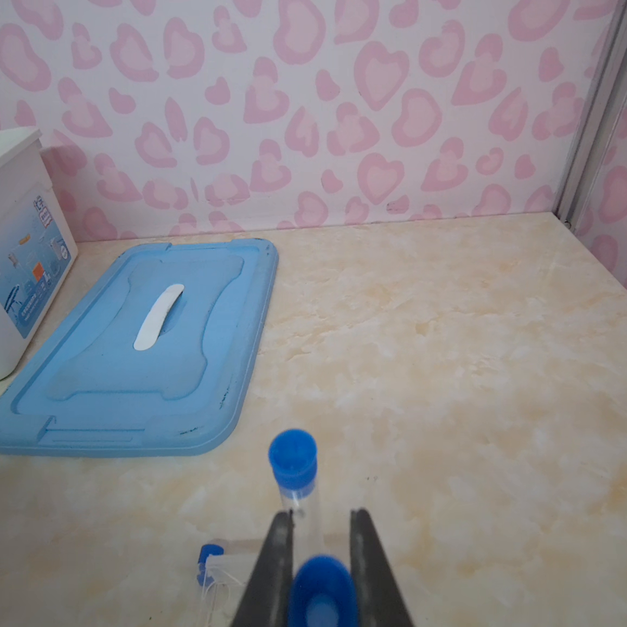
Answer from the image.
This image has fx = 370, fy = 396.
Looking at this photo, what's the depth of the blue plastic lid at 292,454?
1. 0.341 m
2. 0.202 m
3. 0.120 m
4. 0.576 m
3
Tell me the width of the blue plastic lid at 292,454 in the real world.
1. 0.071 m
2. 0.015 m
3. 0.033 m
2
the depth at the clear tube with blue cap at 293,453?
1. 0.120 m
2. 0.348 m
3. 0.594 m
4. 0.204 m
1
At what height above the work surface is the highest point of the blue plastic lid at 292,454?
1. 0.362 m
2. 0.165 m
2
